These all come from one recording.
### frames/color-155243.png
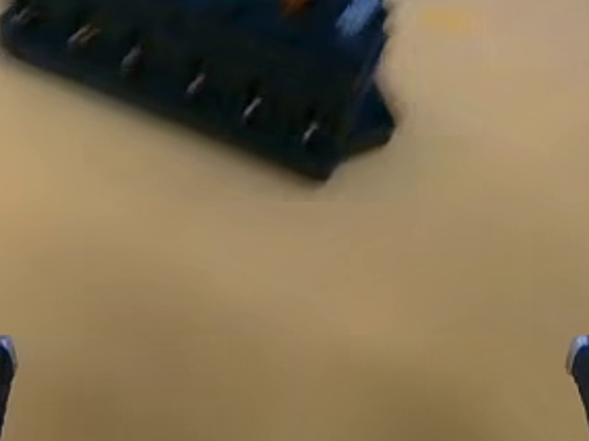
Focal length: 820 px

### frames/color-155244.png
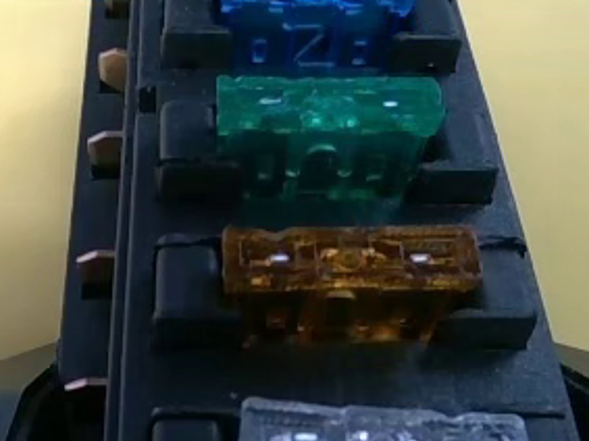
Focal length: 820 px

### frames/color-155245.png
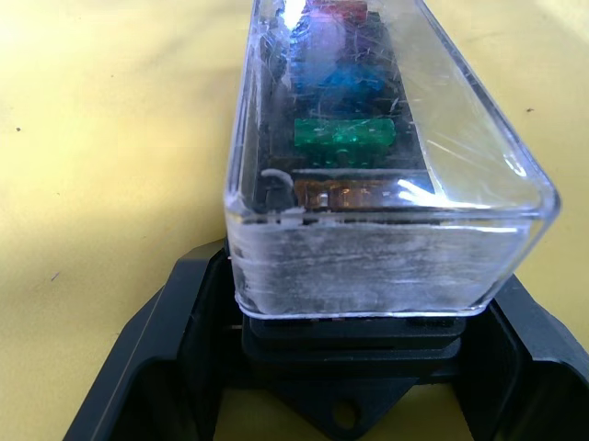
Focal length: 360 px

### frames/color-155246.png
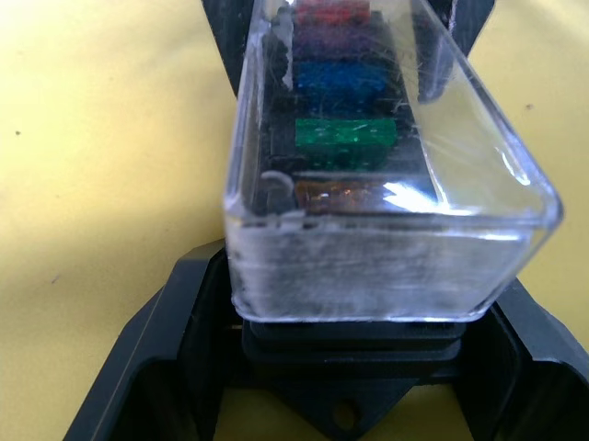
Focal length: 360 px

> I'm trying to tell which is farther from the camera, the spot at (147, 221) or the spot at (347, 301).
the spot at (147, 221)
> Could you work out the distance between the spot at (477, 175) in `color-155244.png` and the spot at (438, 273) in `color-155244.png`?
1.9 centimeters
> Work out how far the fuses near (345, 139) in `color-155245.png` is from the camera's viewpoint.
7.1 centimeters
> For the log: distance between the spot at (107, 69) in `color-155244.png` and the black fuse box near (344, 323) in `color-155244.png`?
5.7 centimeters
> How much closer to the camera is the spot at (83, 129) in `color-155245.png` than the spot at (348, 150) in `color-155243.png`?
8.7 centimeters
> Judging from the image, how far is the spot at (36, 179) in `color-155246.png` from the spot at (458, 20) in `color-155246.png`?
12.8 centimeters
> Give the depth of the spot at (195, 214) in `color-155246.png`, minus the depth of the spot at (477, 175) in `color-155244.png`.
2.0 centimeters
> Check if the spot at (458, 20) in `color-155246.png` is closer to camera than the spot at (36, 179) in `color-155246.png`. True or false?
true
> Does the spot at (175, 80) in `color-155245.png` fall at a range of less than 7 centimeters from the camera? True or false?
false
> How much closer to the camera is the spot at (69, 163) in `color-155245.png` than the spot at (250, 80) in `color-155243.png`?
8.8 centimeters
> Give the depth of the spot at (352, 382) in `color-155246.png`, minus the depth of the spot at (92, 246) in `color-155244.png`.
-2.0 centimeters
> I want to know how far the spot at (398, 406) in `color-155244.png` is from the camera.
6.6 centimeters
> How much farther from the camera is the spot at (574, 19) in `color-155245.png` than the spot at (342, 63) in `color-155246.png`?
9.5 centimeters
